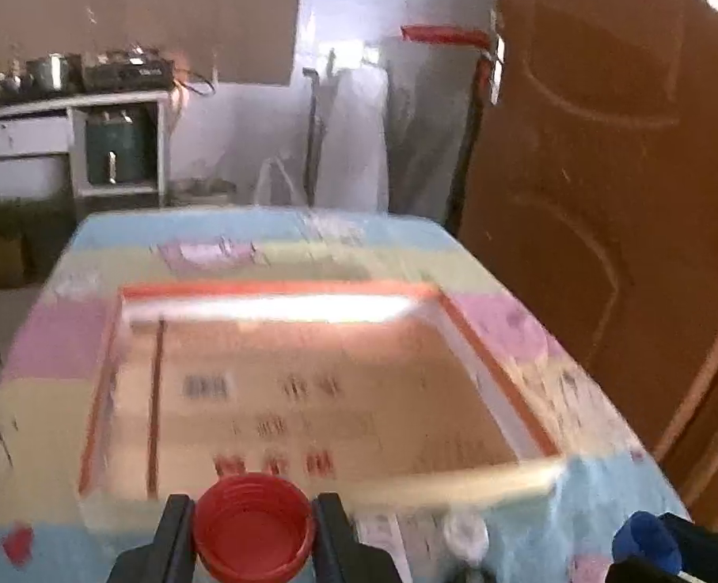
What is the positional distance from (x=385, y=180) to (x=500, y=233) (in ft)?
1.922

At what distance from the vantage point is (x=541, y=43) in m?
0.904

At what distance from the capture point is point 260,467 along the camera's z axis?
0.910 ft

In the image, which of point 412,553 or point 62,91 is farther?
point 62,91

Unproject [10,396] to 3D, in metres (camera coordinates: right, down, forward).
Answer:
(-0.250, 0.068, 0.280)

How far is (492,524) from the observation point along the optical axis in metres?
0.269

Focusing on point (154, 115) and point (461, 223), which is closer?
point (461, 223)

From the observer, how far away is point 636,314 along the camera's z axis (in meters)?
0.688

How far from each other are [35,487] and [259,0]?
214.9 cm

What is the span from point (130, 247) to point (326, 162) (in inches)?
45.16

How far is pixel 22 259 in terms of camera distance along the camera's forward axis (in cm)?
157.1

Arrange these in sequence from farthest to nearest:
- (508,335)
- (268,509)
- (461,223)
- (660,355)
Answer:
(461,223)
(660,355)
(508,335)
(268,509)

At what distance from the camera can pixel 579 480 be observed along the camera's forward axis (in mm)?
320

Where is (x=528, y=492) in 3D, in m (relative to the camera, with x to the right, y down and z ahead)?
(0.120, 0.128, 0.295)

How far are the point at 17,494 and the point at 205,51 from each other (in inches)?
81.69

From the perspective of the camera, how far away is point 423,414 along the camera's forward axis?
1.149ft

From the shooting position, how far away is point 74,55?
1434 millimetres

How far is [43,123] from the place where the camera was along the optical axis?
135.1cm

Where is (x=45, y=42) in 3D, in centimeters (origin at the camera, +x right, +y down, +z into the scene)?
(-124.7, -117.3, 159.5)

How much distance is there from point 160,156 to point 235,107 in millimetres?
551

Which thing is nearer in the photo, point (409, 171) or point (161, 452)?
point (161, 452)

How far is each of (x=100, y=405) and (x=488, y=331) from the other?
1.221ft

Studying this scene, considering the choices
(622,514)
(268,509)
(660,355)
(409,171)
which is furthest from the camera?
(409,171)
